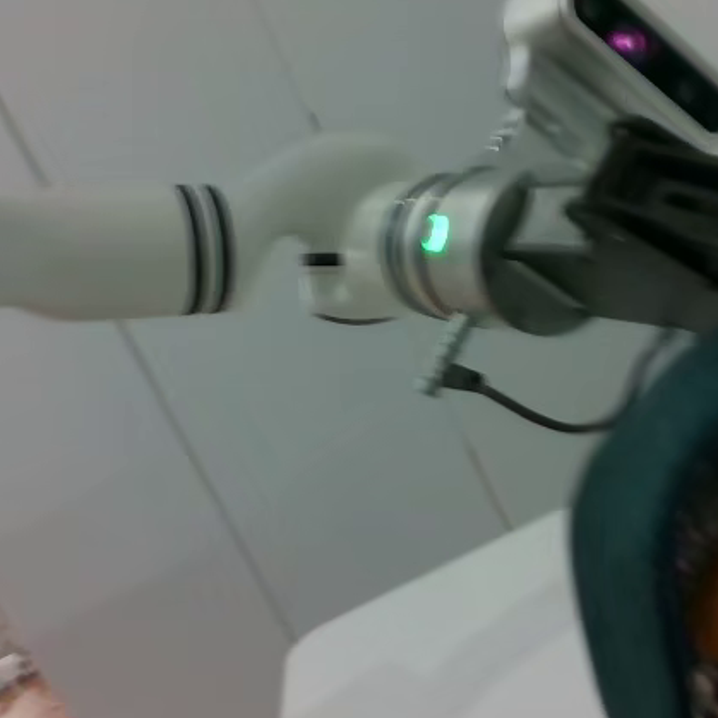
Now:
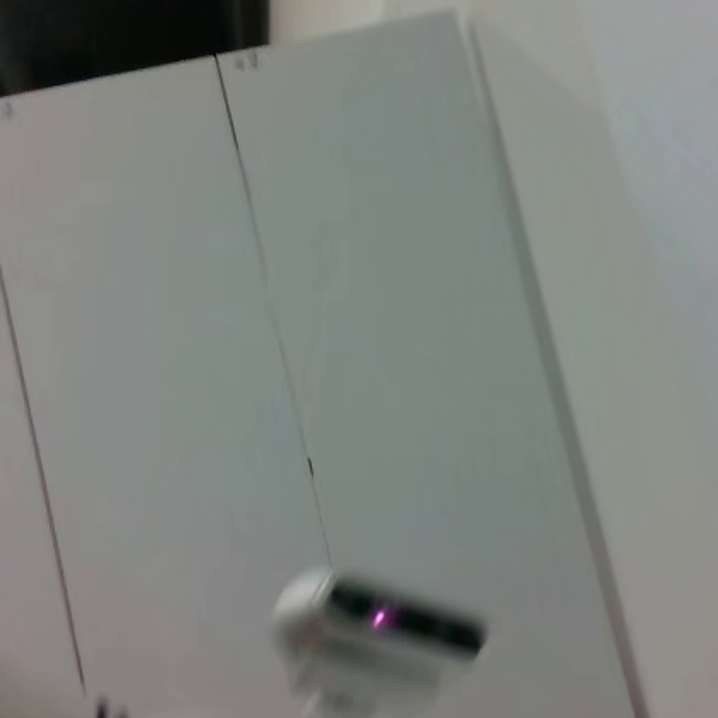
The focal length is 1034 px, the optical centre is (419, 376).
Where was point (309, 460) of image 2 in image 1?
[304, 103]
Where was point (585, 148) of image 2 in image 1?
out of view
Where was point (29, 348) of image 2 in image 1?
out of view
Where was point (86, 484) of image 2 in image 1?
[87, 178]
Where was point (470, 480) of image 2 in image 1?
[477, 87]
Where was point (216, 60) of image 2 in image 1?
out of view
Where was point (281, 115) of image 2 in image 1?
out of view
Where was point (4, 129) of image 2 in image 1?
out of view
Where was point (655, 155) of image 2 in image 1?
out of view
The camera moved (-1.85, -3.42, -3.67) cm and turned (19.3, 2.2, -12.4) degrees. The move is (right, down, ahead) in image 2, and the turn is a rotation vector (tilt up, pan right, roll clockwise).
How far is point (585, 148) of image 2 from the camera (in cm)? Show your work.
Same point in image 1: out of view, so can't triangulate
Estimated depth ≈ 112.4 cm
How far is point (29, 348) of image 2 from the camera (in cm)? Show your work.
Same point in image 1: out of view, so can't triangulate
Estimated depth ≈ 138.2 cm
